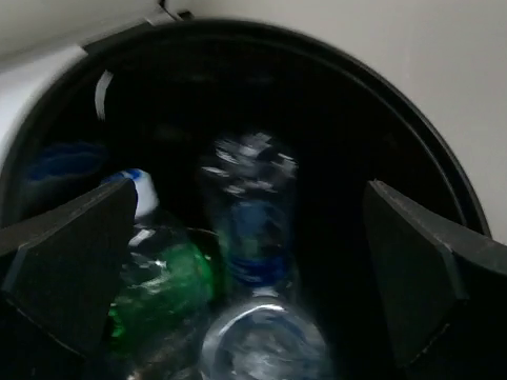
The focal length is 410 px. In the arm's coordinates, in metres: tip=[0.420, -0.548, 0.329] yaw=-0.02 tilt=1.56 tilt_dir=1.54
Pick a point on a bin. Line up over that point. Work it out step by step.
Bin: at (193, 80)
Where the gripper would land: (170, 316)
Error right in the image ≈ -0.018 m (measured parallel to the ground, though from here the point appears right of the landing spot)
Error up in the image ≈ 0.118 m
Image right, in the arm's axes = (cos(yaw), sin(yaw)) = (cos(-0.02), sin(-0.02)) = (1.000, -0.020)
Image up, in the arm's axes = (-sin(yaw), cos(yaw)) = (0.020, 1.000)
Move = error right × image right + error up × image up = -0.018 × (1.000, -0.020) + 0.118 × (0.020, 1.000) = (-0.016, 0.118) m
New position = tip + move = (0.420, -0.548) + (-0.016, 0.118) = (0.404, -0.430) m
Distance to move = √((-0.016)² + 0.118²) = 0.119 m
Lined up to begin with (within 0.02 m)? 0.119 ≥ 0.02, so no
